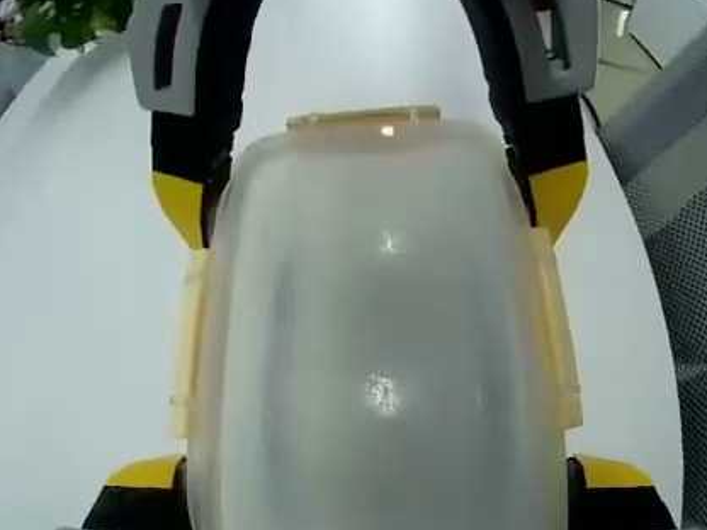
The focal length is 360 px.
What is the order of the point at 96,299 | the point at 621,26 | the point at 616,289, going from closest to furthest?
1. the point at 616,289
2. the point at 96,299
3. the point at 621,26

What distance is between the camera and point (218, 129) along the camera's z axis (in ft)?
0.360

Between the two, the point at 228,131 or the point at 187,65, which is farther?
the point at 228,131

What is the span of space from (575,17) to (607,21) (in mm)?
3203

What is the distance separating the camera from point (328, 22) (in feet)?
1.086

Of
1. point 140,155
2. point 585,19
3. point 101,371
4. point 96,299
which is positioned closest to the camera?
point 585,19

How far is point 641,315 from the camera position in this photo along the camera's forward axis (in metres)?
0.152

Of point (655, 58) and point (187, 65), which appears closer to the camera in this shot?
point (187, 65)

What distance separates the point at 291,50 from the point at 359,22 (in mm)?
80

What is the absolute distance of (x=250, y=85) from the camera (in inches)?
11.34

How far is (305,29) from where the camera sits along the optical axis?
0.330 meters

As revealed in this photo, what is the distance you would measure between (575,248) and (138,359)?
10.36 inches

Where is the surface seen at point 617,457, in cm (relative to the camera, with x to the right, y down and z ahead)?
(12.7, 9.3, 12.1)

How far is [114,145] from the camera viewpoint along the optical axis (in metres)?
0.295

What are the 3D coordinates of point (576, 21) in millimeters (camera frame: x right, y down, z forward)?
(53, -64, 63)

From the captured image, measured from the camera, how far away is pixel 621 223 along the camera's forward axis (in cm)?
17.9

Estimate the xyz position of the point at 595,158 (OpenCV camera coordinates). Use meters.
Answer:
(0.166, -0.079, 0.204)

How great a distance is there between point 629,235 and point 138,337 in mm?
309

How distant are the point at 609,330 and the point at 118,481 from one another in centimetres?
21.9

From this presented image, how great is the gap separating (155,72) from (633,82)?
2402 millimetres

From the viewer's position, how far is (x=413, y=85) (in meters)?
0.255

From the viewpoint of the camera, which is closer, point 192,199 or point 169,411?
point 192,199

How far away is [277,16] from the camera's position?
1.192 ft
